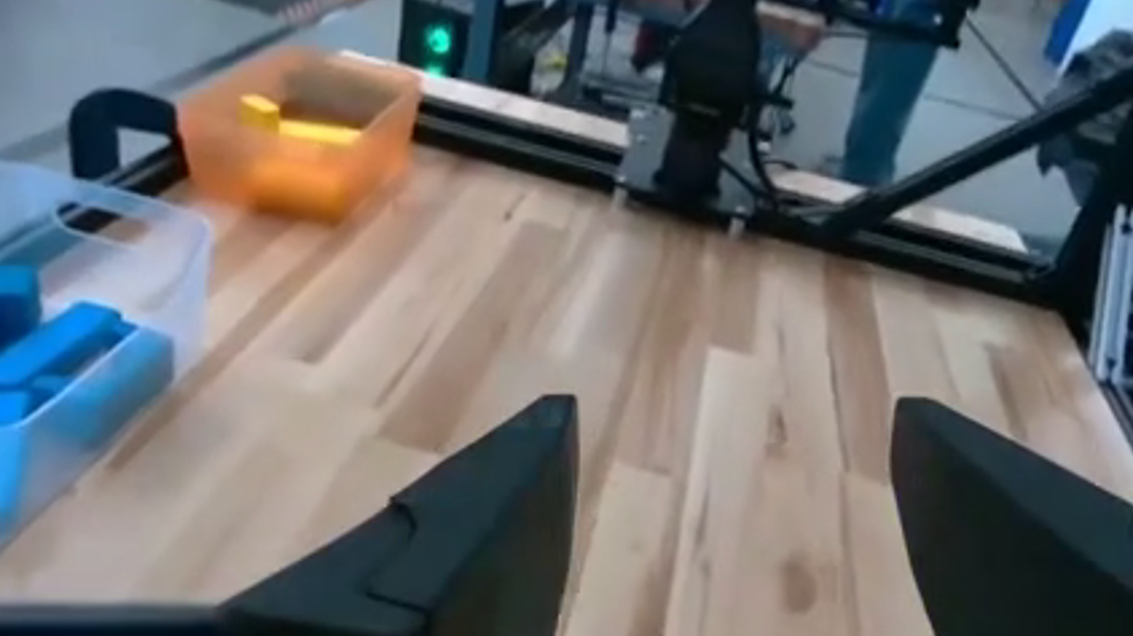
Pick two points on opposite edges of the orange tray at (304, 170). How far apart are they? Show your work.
Actual size ~ 17.9 cm
Opposite edges: (177, 108), (409, 153)
Apparent size = sqrt((409 - 177)**2 + (153 - 108)**2) = 236 px
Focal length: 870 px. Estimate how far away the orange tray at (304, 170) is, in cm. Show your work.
Distance = focal length * actual size / apparent size = 870 * 17.9 / 236 = 66.0 cm
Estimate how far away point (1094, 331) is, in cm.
73.2
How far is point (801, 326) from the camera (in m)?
0.672
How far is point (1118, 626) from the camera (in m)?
0.064
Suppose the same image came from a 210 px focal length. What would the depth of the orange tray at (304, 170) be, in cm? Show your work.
Distance = focal length * actual size / apparent size = 210 * 17.9 / 236 = 15.9 cm
